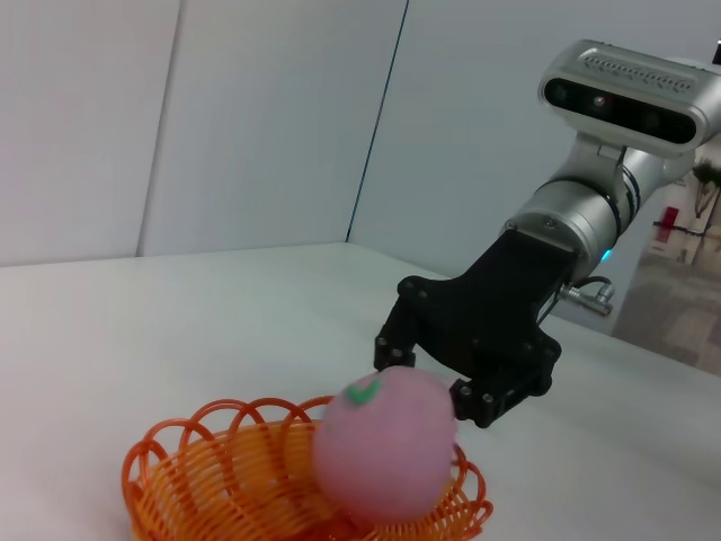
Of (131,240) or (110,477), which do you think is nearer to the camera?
(110,477)

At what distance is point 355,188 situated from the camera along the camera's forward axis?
3.162 feet

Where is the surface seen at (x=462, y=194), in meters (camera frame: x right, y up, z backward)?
(0.148, 0.108, -0.930)

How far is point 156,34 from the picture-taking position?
0.599 metres

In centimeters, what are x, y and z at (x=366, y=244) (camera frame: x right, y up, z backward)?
(2.0, 4.3, -98.9)

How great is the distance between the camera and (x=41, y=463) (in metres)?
0.318

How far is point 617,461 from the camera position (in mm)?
486

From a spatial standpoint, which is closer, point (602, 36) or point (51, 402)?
point (51, 402)

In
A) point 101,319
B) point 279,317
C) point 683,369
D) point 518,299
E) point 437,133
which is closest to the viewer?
point 518,299

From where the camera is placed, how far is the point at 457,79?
915 millimetres

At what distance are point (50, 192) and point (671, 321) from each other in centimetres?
225.9

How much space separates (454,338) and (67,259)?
39.9 centimetres

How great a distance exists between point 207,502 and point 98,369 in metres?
0.159

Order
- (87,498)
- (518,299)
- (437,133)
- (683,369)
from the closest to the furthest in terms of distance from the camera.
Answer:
(87,498) → (518,299) → (683,369) → (437,133)

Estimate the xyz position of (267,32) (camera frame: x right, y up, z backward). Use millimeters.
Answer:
(-88, 250, -713)

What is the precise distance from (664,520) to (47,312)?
16.76 inches

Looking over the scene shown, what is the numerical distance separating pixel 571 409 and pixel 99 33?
48.6 centimetres

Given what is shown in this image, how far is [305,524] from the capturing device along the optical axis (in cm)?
30.9

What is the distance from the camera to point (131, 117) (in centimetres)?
60.5

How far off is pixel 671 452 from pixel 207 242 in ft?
1.594

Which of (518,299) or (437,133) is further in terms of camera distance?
(437,133)

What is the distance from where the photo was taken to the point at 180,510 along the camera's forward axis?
11.24 inches

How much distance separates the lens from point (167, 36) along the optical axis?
61.0 centimetres
